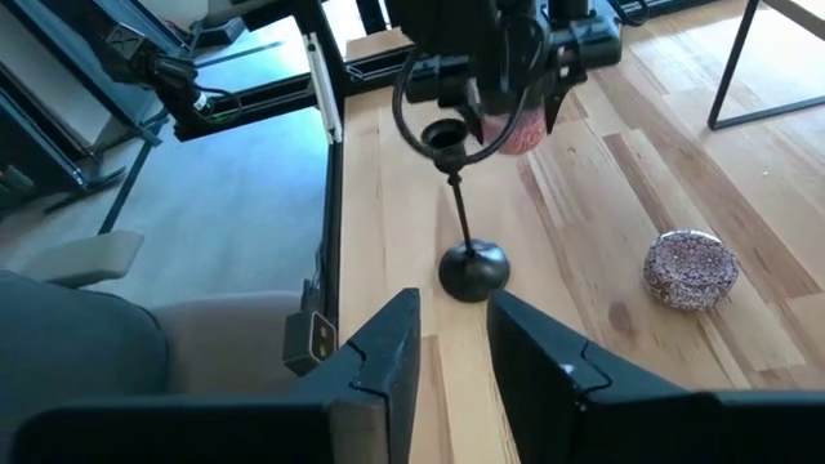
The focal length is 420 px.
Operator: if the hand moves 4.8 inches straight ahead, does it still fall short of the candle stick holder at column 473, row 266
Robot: yes
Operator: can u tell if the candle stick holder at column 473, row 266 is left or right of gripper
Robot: Looks like right.
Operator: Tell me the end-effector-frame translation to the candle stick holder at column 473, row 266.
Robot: Shift 1.5 inches to the right, 4.3 inches down and 10.0 inches forward.
